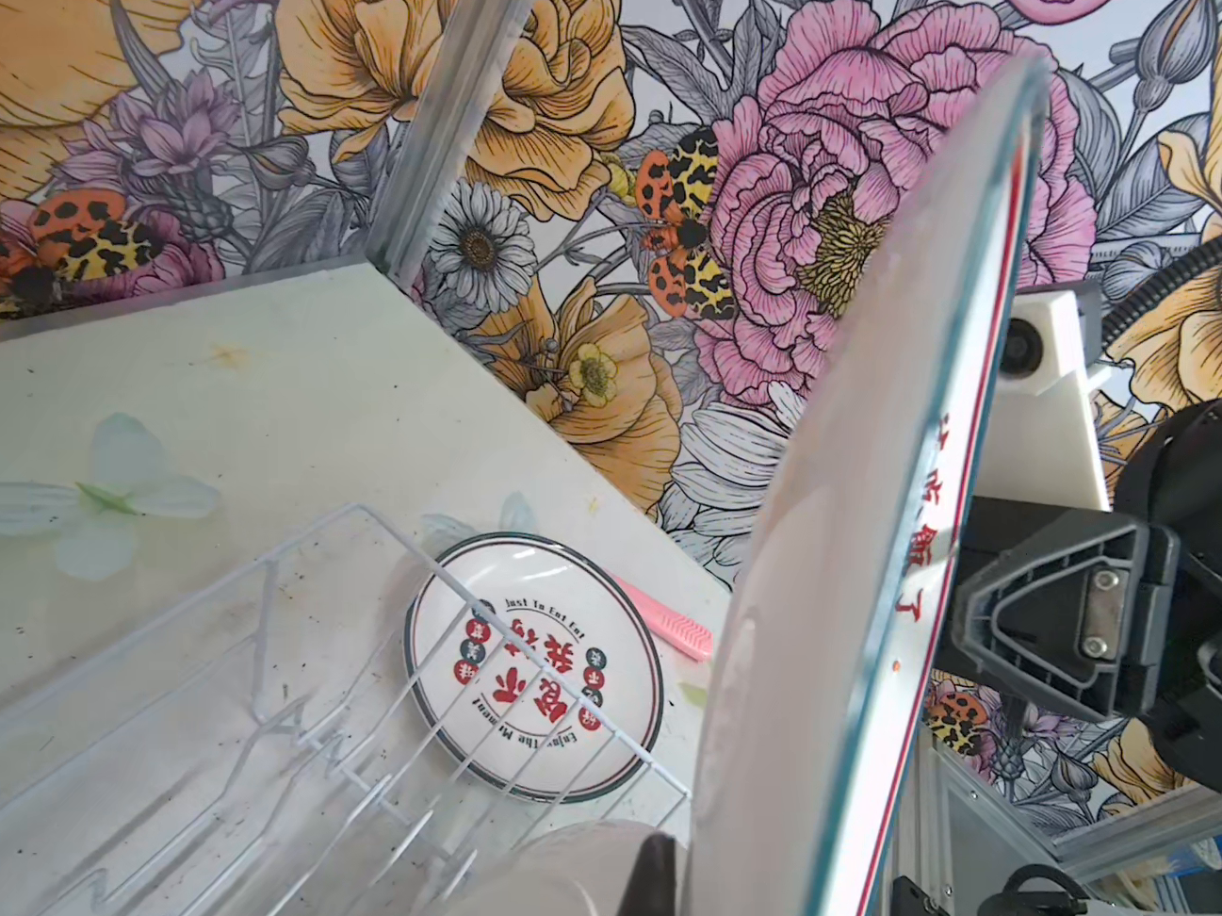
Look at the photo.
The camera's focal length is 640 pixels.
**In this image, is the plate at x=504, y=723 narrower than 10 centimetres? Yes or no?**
No

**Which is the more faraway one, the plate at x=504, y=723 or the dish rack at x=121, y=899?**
The plate

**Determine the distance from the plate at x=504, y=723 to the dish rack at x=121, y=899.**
19.1 centimetres

